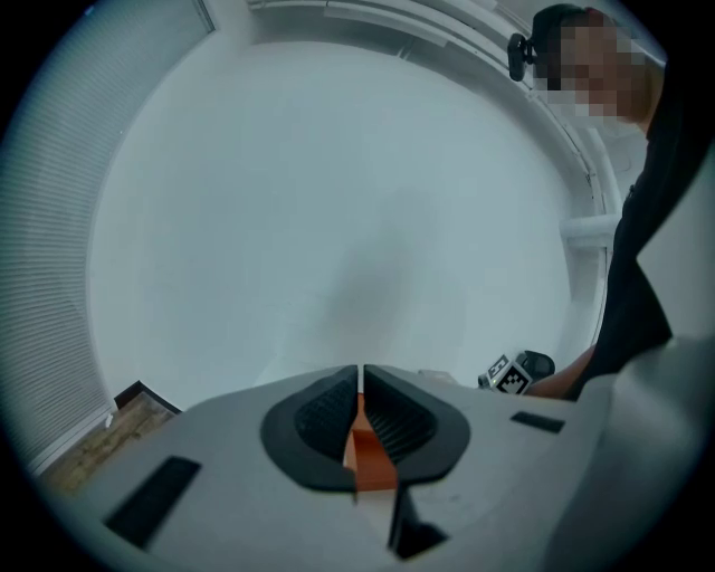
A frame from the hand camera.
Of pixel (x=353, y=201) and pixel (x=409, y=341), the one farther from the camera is pixel (x=409, y=341).
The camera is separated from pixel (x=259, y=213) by 54.6 cm.
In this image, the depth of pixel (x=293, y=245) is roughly 58.0 cm.
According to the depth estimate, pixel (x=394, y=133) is 57.2 cm from the camera.
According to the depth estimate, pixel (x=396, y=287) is 64.3 cm from the camera.
